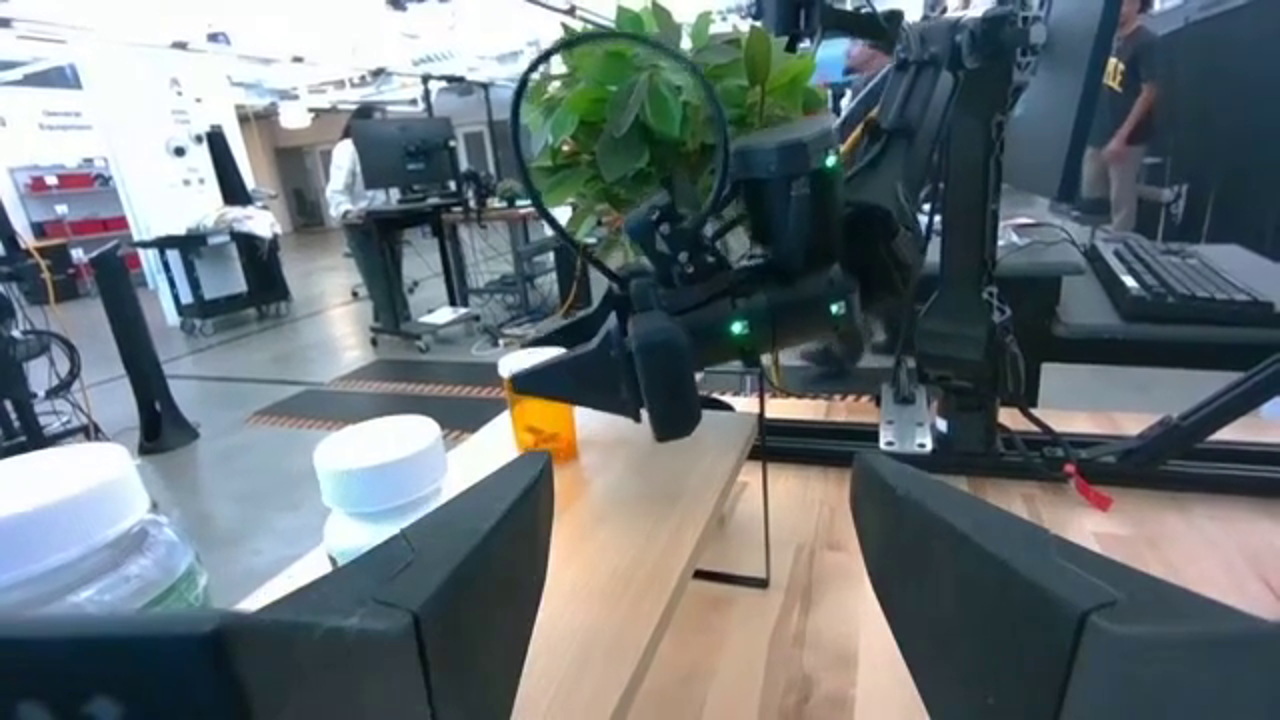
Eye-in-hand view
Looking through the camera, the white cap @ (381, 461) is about 22 centimeters away.
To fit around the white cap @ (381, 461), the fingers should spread 4 centimeters.
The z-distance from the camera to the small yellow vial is 43 centimeters.
